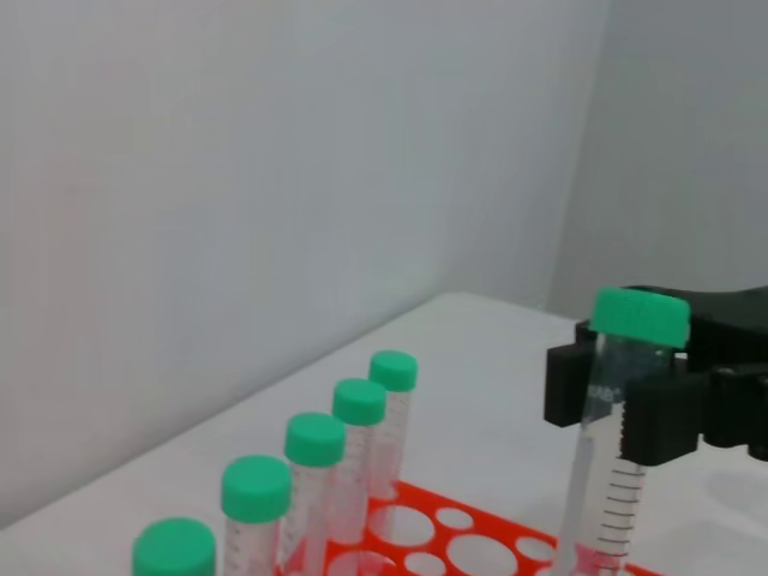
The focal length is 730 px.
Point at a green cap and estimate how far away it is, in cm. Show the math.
Location: (177, 546)
Opposite edges: (133, 547), (215, 547)
Size in the image = 215 − 133 = 82 px
Actual size ≈ 2.1 cm
Distance = focal length × actual size / size in the image = 730 × 2.1 / 82 = 18.7 cm
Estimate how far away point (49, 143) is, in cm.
34.7
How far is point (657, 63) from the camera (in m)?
1.083
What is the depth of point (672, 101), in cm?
108.5
